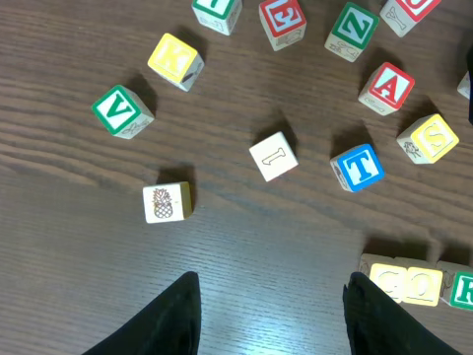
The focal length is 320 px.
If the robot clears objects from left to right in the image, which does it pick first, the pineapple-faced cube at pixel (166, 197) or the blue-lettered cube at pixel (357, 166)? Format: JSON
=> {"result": "the pineapple-faced cube"}
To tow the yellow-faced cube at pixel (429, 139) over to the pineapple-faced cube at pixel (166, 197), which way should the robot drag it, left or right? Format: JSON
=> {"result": "left"}
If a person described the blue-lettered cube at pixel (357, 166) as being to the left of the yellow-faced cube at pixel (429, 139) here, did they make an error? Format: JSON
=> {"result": "no"}
